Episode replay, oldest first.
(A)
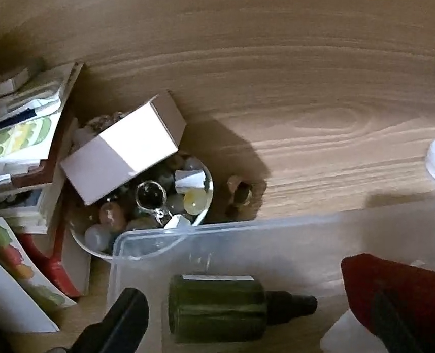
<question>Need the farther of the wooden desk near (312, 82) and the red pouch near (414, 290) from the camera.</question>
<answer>The wooden desk.</answer>
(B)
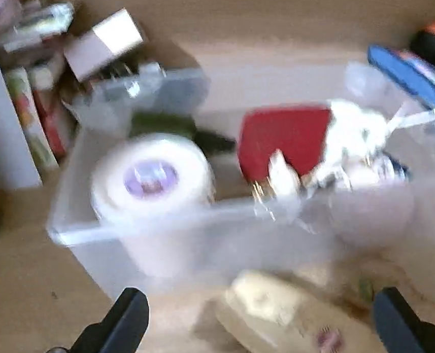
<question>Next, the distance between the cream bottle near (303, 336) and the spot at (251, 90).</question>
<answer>20.4 cm.</answer>
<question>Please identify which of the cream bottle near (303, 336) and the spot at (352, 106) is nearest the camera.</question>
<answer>The cream bottle near (303, 336).</answer>
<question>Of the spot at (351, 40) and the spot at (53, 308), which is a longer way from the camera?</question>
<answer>The spot at (351, 40).</answer>
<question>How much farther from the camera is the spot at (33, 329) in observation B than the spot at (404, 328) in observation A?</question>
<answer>8.7 cm.</answer>
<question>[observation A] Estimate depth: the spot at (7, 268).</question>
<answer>15.4 cm.</answer>
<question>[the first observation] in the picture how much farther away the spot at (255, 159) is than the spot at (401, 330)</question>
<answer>20.8 cm.</answer>
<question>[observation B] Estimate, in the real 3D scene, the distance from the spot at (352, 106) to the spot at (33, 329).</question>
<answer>27.7 cm.</answer>
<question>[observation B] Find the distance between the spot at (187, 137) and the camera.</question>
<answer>25.1 cm.</answer>
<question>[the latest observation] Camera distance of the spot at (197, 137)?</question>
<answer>25.9 cm.</answer>
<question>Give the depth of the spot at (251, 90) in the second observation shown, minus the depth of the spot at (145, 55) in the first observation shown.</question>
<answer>5.7 cm.</answer>
